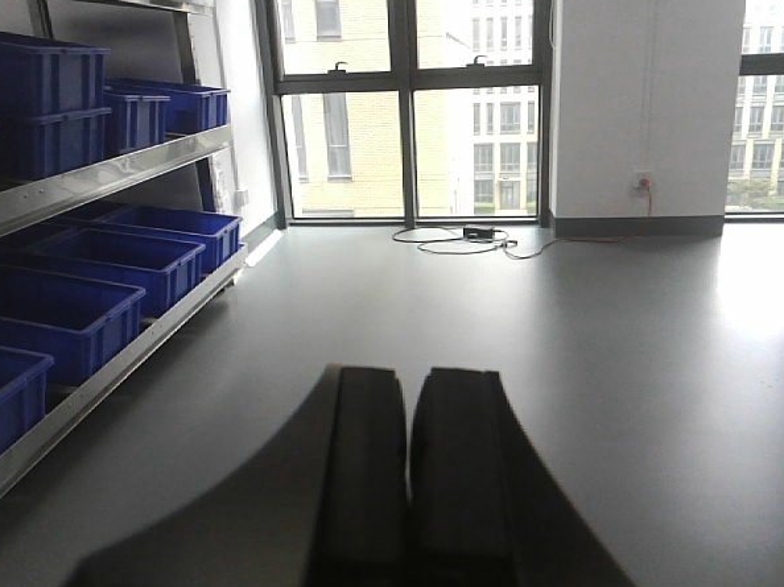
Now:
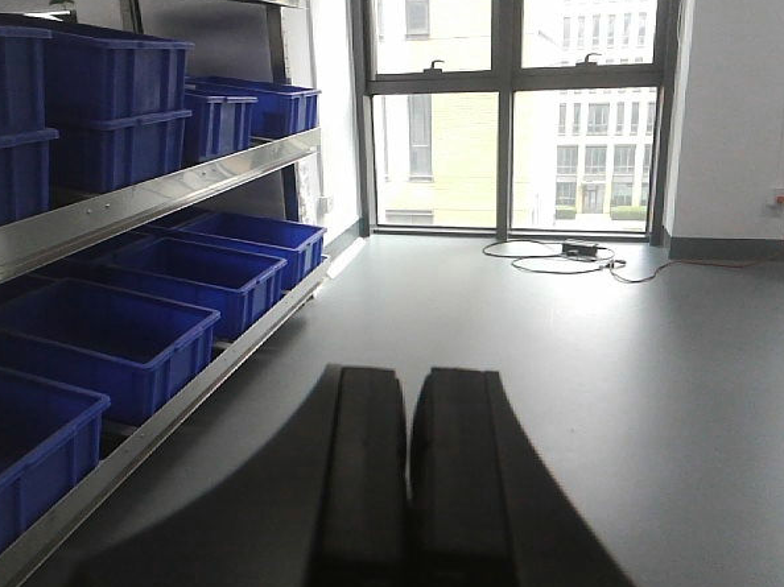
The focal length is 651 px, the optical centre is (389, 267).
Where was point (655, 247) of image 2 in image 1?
[543, 228]
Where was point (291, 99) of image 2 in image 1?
[201, 98]
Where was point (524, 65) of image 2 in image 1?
[421, 66]
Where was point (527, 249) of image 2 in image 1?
[432, 235]
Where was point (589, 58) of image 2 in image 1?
[477, 60]
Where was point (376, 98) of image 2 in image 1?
[285, 97]
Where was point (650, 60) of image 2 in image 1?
[529, 61]
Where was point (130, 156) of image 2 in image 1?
[58, 148]
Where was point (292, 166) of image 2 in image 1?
[206, 160]
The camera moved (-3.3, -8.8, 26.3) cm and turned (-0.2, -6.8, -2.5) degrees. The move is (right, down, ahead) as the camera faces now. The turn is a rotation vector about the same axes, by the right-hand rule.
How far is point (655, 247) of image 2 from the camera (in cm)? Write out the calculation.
In image 1: (543, 228)
Lens distortion: small
Corrected for the turn = (543, 228) rotated by (0.2, 6.8, 2.5) degrees = (629, 233)
Shift in x = 629 − 655 = -26 px
Pixels from centre = 629 − 389 = 240 px
Depth = (focal length × move right − pixels from centre × move ahead) ÷ shift = (651 × (-3.3) − 240 × 26.3) ÷ (-26) = (-2148.3 − 6312) ÷ (-26) = -8460.3 ÷ (-26) = 325.4 cm
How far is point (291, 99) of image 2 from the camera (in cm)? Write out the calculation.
In image 1: (201, 98)
Lens distortion: small
Corrected for the turn = (201, 98) rotated by (0.2, 6.8, 2.5) degrees = (289, 94)
Shift in y = 94 − 99 = -5 px, too small to triangulate
Depth ≈ 228.0 cm
